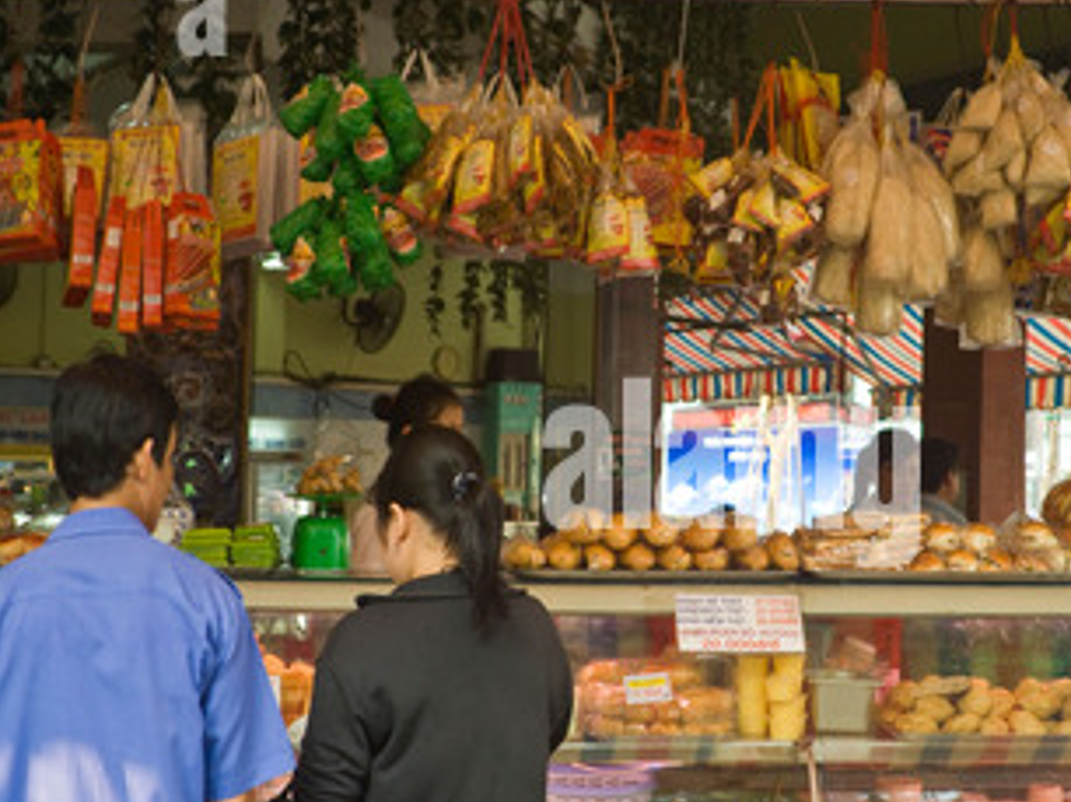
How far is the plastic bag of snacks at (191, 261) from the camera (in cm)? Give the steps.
Endpoints: (194, 192), (191, 329)
Real span ≈ 32.1 cm
Span in pixels = √((194 − 191)² + (329 − 192)²) = 137 px
Focal length ≈ 1590 px
Distance from the camera = focal length × real span / span in pixels = 1590 × 32.1 / 137 = 372.5 cm
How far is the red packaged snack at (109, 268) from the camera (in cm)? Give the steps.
Endpoints: (116, 195), (100, 327)
Real span ≈ 31.1 cm
Span in pixels = √((116 − 100)² + (327 − 195)²) = 133 px
Distance from the camera = focal length × real span / span in pixels = 1590 × 31.1 / 133 = 371.8 cm
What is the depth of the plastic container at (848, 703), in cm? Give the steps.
Endpoints: (810, 697), (877, 697)
Real span ≈ 14.5 cm
Span in pixels = 877 − 810 = 67 px
Distance from the camera = focal length × real span / span in pixels = 1590 × 14.5 / 67 = 344.1 cm
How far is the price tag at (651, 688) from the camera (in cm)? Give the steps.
Endpoints: (622, 690), (673, 687)
Real span ≈ 10.8 cm
Span in pixels = √((673 − 622)² + (690 − 687)²) = 51 px
Distance from the camera = focal length × real span / span in pixels = 1590 × 10.8 / 51 = 336.7 cm
